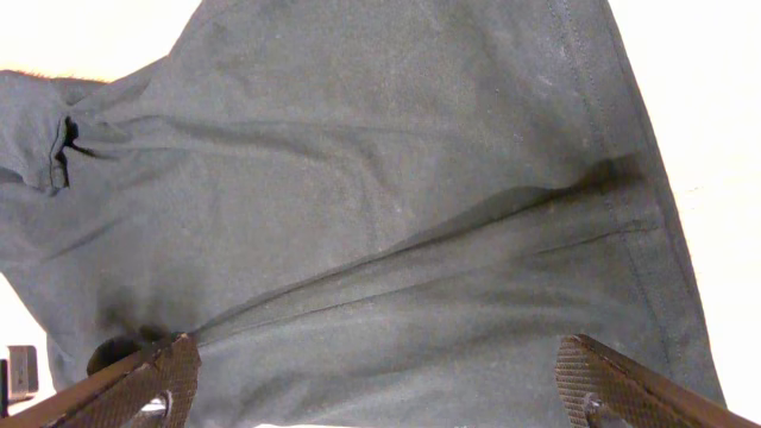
Input: For the next grasp on the black fabric at pixel (358,194), shift left or shift right?
Output: left
Input: How far does the hand need to go straight ahead to be even with the black fabric at pixel (358,194) (cm)?
Output: roughly 16.0cm
